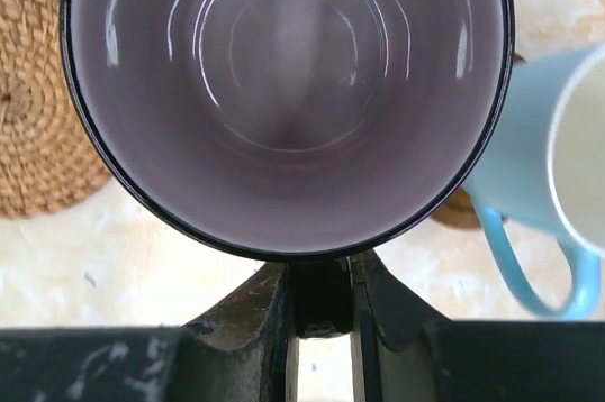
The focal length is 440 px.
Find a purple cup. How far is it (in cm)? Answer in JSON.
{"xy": [289, 72], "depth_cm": 11.9}
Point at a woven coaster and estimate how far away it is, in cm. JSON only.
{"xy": [42, 165], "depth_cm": 21.0}
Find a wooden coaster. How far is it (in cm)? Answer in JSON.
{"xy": [457, 212], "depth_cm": 26.6}
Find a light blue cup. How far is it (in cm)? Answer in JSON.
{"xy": [586, 162], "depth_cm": 20.9}
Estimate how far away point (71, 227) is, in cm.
21.9
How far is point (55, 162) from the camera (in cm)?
21.1
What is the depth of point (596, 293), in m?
0.177
